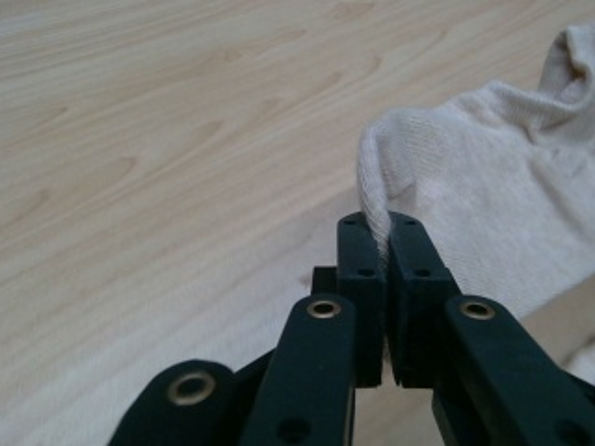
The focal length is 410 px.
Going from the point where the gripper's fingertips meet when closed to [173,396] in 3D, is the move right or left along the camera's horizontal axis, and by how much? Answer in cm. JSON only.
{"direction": "left", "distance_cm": 3.8}

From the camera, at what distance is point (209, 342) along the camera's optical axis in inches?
6.22

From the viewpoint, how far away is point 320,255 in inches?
7.03

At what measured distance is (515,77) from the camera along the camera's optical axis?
0.25m

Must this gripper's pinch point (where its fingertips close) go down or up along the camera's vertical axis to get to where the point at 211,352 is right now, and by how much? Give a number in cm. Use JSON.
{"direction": "down", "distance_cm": 4.1}

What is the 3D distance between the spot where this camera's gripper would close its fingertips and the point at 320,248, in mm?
70

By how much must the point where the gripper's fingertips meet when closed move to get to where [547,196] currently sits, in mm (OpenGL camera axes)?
(55, 16, -3)

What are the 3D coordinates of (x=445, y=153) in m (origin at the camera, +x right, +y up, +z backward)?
(0.044, 0.021, -0.116)

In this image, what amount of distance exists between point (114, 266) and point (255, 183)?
0.242 ft

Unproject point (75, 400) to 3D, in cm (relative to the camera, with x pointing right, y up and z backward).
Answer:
(-7.7, -6.2, -14.9)

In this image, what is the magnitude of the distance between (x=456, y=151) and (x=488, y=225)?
2.4 cm

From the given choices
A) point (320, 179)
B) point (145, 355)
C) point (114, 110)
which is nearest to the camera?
point (145, 355)

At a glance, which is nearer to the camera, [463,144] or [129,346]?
[463,144]

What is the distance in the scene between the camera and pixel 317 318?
0.223ft

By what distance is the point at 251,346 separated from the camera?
15.6 cm

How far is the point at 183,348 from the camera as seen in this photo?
15.7cm

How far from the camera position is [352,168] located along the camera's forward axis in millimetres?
209

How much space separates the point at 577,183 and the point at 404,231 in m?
0.07

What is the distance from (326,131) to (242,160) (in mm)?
50

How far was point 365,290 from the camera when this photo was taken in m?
0.08

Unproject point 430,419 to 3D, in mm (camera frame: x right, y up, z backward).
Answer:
(46, -68, -136)

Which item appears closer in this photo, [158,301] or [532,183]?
[532,183]

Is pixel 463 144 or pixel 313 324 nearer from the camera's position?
pixel 313 324

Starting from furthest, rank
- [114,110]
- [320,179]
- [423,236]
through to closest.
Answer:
[114,110] > [320,179] > [423,236]

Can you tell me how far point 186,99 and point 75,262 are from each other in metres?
0.12

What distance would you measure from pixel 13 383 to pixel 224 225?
3.75 inches

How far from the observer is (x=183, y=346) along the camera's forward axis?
15.8 cm
